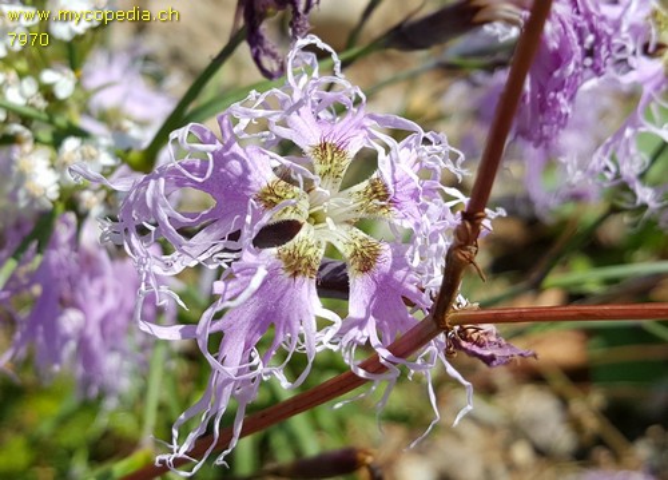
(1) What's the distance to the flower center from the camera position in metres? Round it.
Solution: 0.18
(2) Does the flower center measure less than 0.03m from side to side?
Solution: yes
